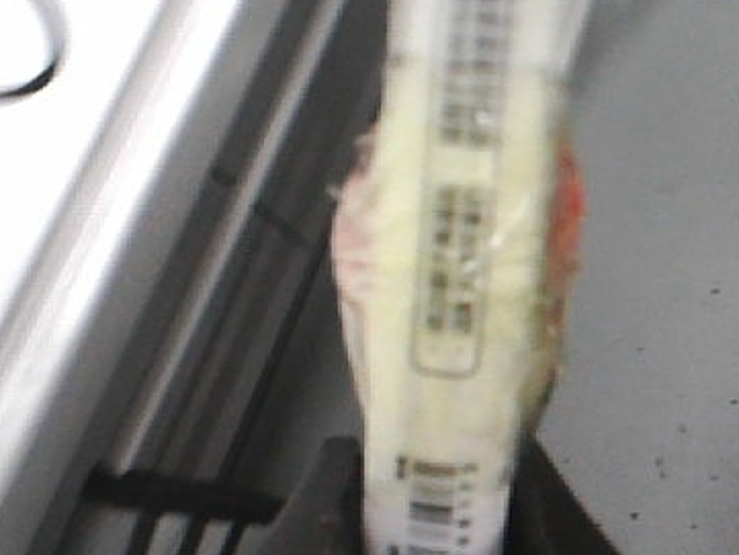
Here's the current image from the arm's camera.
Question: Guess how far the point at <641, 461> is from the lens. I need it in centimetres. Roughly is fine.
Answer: 99 centimetres

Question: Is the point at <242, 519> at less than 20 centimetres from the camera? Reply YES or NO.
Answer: NO

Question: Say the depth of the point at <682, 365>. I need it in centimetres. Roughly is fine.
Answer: 100 centimetres

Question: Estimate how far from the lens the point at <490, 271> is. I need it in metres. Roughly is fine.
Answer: 0.09 metres

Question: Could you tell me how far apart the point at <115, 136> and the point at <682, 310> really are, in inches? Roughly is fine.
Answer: 34 inches

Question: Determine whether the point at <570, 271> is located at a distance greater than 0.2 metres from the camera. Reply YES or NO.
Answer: NO

